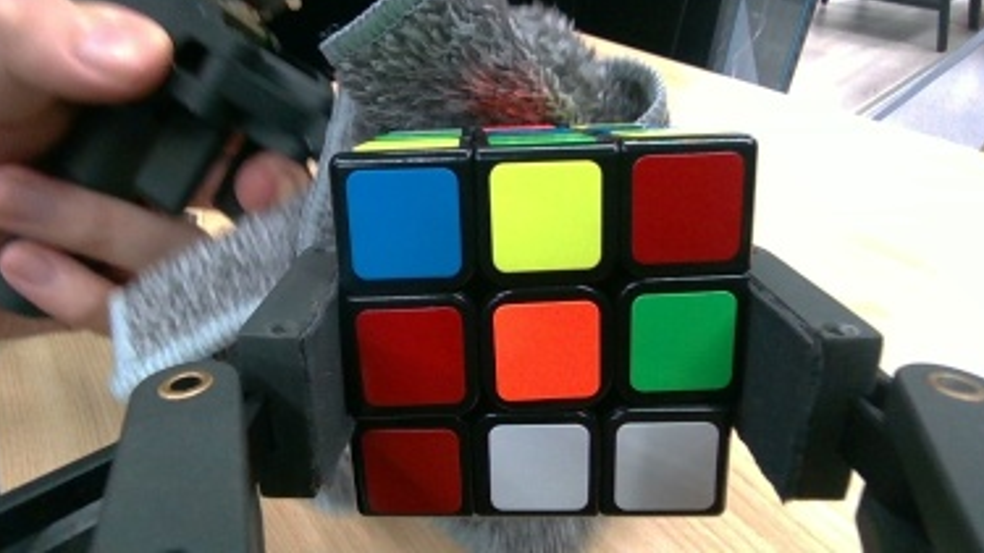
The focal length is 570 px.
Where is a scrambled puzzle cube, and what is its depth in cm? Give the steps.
Pixel: (541, 331)
Edges: (342, 321), (743, 321)
Span in the image = 743 - 342 = 401 px
Actual span: about 5.8 cm
Depth = focal length * actual span / span in the image = 570 * 5.8 / 401 = 8.2 cm
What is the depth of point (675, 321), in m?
0.083
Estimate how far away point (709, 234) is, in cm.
8.0
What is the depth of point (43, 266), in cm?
15.6
